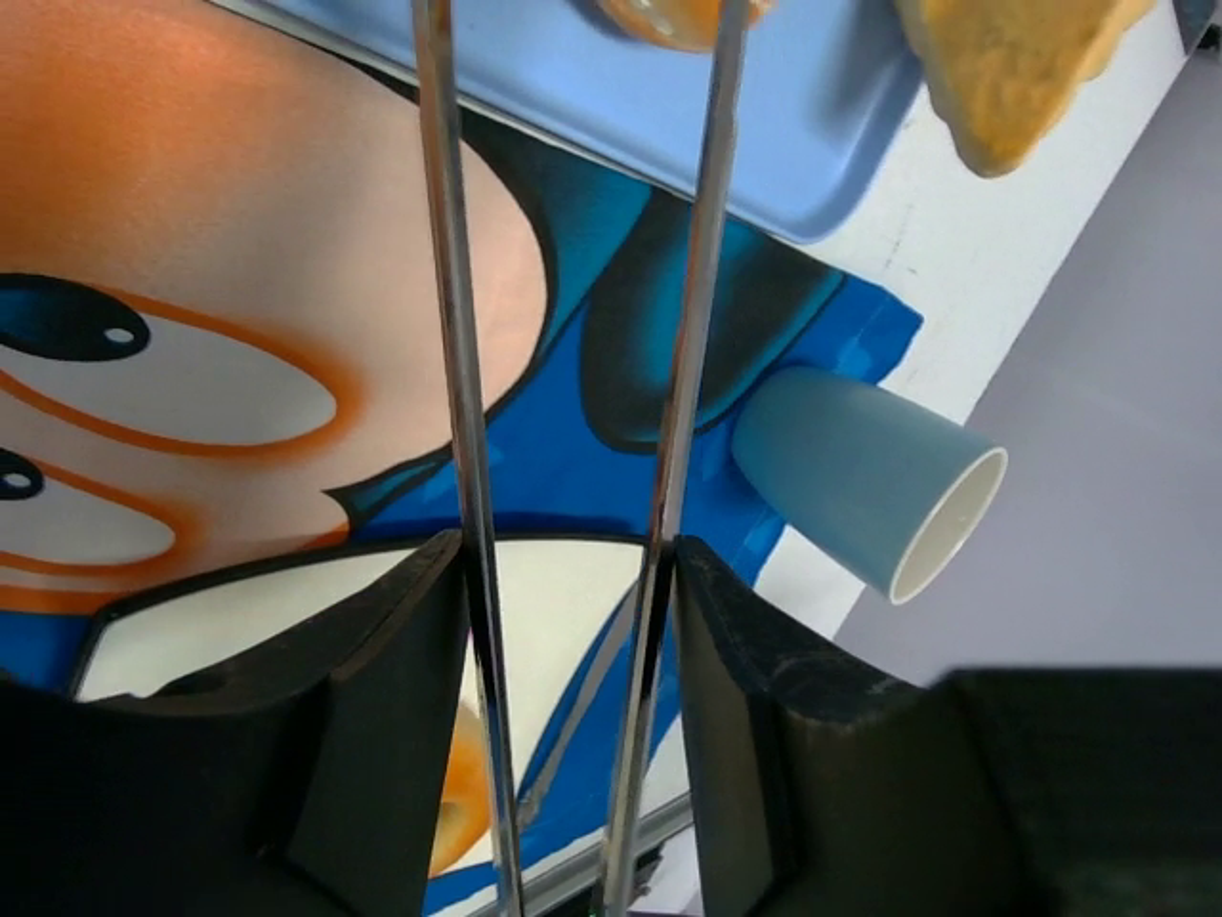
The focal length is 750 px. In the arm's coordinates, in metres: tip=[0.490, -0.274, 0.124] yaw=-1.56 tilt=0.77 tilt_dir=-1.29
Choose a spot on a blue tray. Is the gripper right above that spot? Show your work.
Blue tray: pixel (833, 75)
Going straight down, the gripper lands at: (343, 363)
Offset right in the image ≈ 0.201 m
Offset up in the image ≈ 0.042 m
Image right, in the arm's axes = (cos(yaw), sin(yaw)) = (cos(-1.56), sin(-1.56)) = (0.011, -1.000)
Image up, in the arm's axes = (-sin(yaw), cos(yaw)) = (1.000, 0.011)
Move = offset right × image right + offset up × image up = 0.201 × (0.011, -1.000) + 0.042 × (1.000, 0.011) = (0.044, -0.201) m
Goal = tip + move = (0.490, -0.274) + (0.044, -0.201) = (0.534, -0.475) m
Distance to move = √(0.044² + (-0.201)²) = 0.206 m
Lined up (within 0.02 m)? 0.206 ≥ 0.02, so no
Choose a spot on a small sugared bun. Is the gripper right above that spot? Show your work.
Small sugared bun: pixel (464, 820)
Going straight down, the gripper lands at: (343, 363)
Offset right in the image ≈ -0.012 m (measured parallel to the ground, though from here the point appears right of the landing spot)
Offset up in the image ≈ -0.201 m
Image right, in the arm's axes = (cos(yaw), sin(yaw)) = (cos(-1.56), sin(-1.56)) = (0.011, -1.000)
Image up, in the arm's axes = (-sin(yaw), cos(yaw)) = (1.000, 0.011)
Move = offset right × image right + offset up × image up = -0.012 × (0.011, -1.000) + (-0.201) × (1.000, 0.011) = (-0.201, 0.010) m
Goal = tip + move = (0.490, -0.274) + (-0.201, 0.010) = (0.289, -0.264) m
Distance to move = √((-0.201)² + 0.010²) = 0.201 m
Lined up (within 0.02 m)? 0.201 ≥ 0.02, so no
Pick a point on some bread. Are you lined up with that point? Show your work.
Bread: pixel (1007, 62)
Going straight down, the gripper lands at: (343, 363)
Offset right in the image ≈ 0.206 m
Offset up in the image ≈ 0.055 m
Image right, in the arm's axes = (cos(yaw), sin(yaw)) = (cos(-1.56), sin(-1.56)) = (0.011, -1.000)
Image up, in the arm's axes = (-sin(yaw), cos(yaw)) = (1.000, 0.011)
Move = offset right × image right + offset up × image up = 0.206 × (0.011, -1.000) + 0.055 × (1.000, 0.011) = (0.057, -0.205) m
Goal = tip + move = (0.490, -0.274) + (0.057, -0.205) = (0.547, -0.479) m
Distance to move = √(0.057² + (-0.205)²) = 0.213 m
Lined up (within 0.02 m)? 0.213 ≥ 0.02, so no
